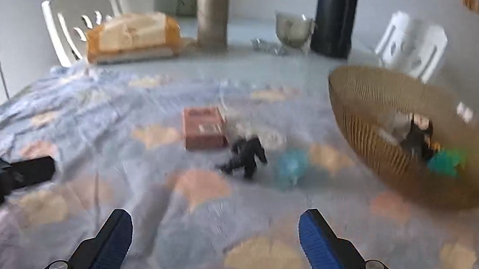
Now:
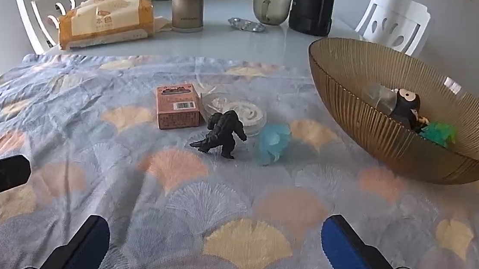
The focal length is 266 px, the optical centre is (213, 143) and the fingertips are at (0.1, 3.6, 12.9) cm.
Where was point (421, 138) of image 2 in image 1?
[430, 165]
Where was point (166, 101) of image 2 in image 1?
[192, 123]
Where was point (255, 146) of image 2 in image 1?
[275, 170]
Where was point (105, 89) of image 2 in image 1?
[134, 107]
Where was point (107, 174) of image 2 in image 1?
[136, 190]
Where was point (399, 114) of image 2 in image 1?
[412, 140]
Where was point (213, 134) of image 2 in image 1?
[236, 156]
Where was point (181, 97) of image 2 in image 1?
[206, 119]
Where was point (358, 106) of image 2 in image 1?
[371, 133]
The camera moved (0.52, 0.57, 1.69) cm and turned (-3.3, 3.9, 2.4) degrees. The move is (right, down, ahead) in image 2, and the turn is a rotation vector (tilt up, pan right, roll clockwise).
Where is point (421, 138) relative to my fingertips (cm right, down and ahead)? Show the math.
In image 1: (430, 165)
Lens distortion: too large to triangulate
Depth ≈ 13.9 cm
Right of the camera ≈ 14.0 cm
Down from the camera ≈ -0.3 cm
Offset = (right, down, depth) - fingertips = (14.0, -0.3, 13.9) - (0.1, 3.6, 12.9) = (13.9, -3.9, 1.0) cm
Between the fingers? no
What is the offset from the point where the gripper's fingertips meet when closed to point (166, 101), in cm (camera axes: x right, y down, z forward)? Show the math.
In image 1: (192, 123)
Lens distortion: small
With the camera's turn undone = (192, 123) rotated by (3.3, -3.9, -2.4) degrees = (172, 109)
Shift in y = 109 - 101 = 8 px, too small to triangulate
Depth ≈ 25.7 cm
Right of the camera = (x - centre x) * depth / focal length = (166 - 213) * 25.7 / 266 = -4.5 cm
Down from the camera = (y - centre y) * depth / focal length = (101 - 143) * 25.7 / 266 = -4.1 cm
Offset = (right, down, depth) - fingertips = (-4.5, -4.1, 25.7) - (0.1, 3.6, 12.9) = (-4.6, -7.7, 12.8) cm
Between the fingers? no
